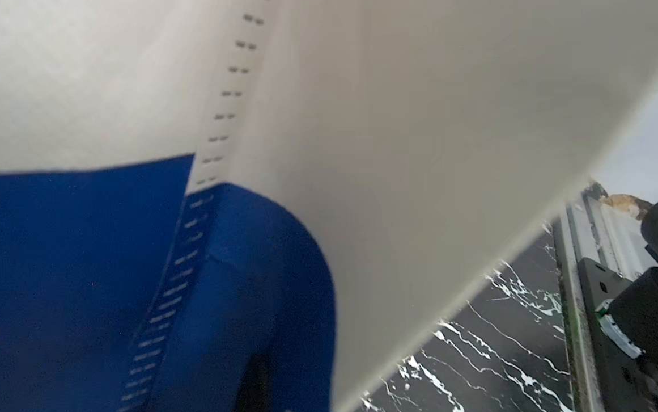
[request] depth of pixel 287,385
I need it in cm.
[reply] The depth is 8.5 centimeters.
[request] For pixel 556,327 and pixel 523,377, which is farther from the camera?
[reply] Pixel 556,327, by depth.
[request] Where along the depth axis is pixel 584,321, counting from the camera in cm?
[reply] Close to 42.0 centimeters.
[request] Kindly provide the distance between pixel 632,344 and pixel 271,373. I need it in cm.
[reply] Just about 40.9 centimeters.
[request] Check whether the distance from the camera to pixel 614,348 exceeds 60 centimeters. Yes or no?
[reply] No.
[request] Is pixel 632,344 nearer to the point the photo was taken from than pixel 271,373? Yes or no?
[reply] No.
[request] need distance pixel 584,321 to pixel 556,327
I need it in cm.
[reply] Roughly 4.1 centimeters in a straight line.
